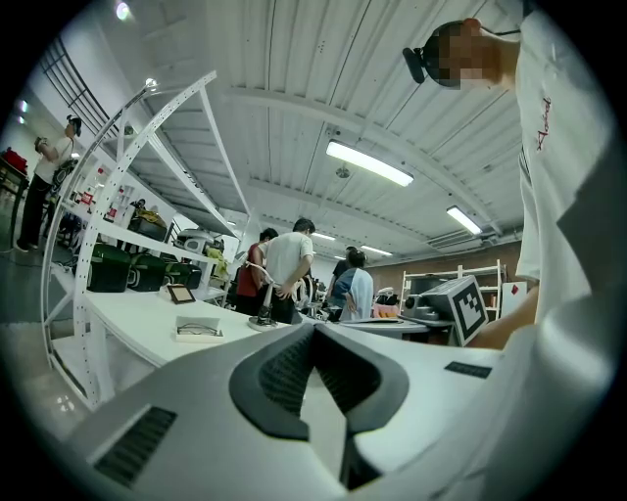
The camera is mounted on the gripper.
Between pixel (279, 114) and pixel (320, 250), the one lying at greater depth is pixel (320, 250).
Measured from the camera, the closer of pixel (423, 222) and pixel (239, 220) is pixel (423, 222).
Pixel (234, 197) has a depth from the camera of 1.69 m.
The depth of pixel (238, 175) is 2.83 m.
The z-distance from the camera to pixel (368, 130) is 1.28 m.
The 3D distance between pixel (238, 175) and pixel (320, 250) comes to 3.00 m.
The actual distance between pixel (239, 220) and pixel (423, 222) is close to 5.56 m.
